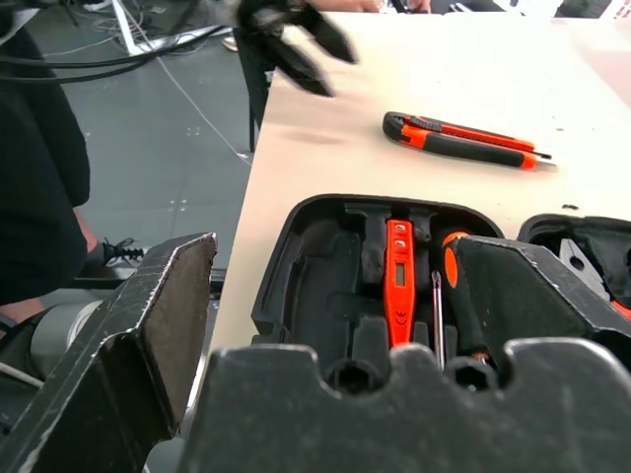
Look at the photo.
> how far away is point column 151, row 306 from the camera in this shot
Estimated at 6.2 cm.
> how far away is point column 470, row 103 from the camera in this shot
Estimated at 41.3 cm.
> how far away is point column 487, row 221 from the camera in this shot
Estimated at 25.7 cm.
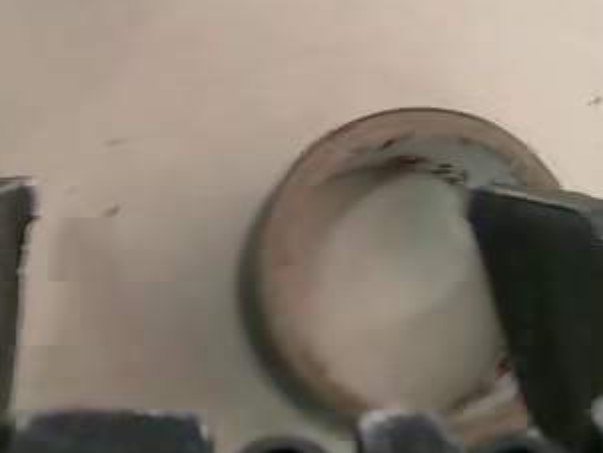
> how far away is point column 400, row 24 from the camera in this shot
Estimated at 13.4 cm.
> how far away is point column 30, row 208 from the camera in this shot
Estimated at 10.4 cm.
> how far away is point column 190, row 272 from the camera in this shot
Estimated at 11.5 cm.
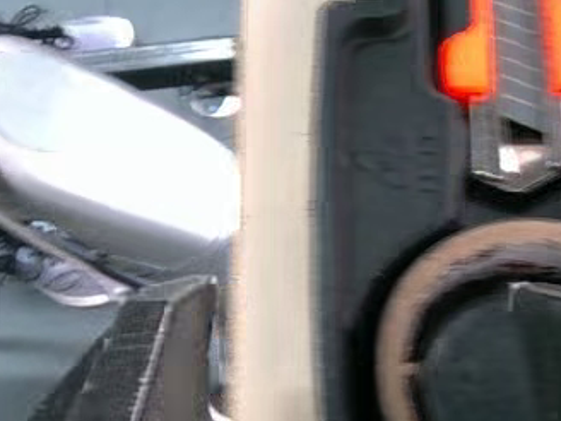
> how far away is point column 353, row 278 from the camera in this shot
Estimated at 11.9 cm.
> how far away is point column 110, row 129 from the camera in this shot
Estimated at 37.3 cm.
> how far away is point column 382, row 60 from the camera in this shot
Estimated at 13.8 cm.
